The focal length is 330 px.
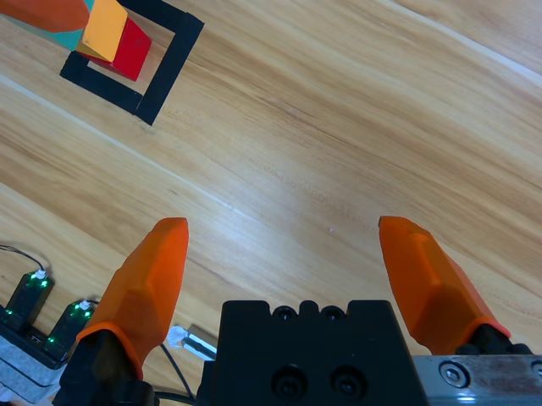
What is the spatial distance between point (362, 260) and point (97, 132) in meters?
0.269

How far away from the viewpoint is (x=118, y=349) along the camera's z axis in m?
0.084

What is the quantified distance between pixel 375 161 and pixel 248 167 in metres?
0.110

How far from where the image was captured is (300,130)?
28.9 cm

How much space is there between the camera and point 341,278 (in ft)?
0.963

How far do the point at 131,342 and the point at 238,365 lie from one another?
3.6 cm

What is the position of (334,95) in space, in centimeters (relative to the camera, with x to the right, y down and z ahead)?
(5.4, -9.9, 28.4)

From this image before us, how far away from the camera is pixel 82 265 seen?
31.6 cm

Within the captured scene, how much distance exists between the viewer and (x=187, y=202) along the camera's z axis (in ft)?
0.993

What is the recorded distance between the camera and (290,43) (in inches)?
11.22

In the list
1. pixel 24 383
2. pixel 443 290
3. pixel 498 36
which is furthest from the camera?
pixel 24 383

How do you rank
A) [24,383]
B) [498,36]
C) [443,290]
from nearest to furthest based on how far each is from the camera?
[443,290] → [498,36] → [24,383]

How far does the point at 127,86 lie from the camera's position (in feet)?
0.988

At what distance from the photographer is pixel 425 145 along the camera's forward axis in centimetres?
27.9

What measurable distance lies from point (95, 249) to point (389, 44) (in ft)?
1.058

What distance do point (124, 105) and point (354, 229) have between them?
23.6 cm

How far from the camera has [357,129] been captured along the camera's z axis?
0.932ft

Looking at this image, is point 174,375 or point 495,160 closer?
point 495,160

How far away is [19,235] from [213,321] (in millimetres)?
208

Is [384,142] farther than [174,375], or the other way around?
[174,375]

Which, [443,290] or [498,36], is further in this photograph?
[498,36]

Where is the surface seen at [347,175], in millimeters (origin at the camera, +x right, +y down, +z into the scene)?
(66, -30, 287)

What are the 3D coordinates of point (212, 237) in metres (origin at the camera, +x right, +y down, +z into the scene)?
(-0.053, 0.025, 0.302)
